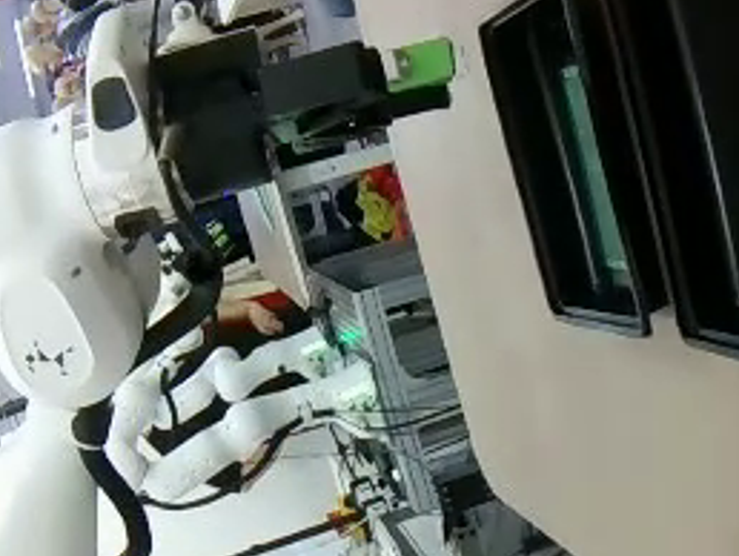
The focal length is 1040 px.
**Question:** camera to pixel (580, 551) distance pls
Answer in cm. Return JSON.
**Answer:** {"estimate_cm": 82.2}

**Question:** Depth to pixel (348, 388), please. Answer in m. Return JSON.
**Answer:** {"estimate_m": 2.708}

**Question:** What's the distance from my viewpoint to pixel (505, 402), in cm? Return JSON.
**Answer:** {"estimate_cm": 91.8}

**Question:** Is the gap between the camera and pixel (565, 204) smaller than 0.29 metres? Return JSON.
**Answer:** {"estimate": false}

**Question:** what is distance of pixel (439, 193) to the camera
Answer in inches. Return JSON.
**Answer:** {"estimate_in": 36.6}

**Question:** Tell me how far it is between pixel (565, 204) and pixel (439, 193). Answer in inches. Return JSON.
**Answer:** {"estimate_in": 12.5}

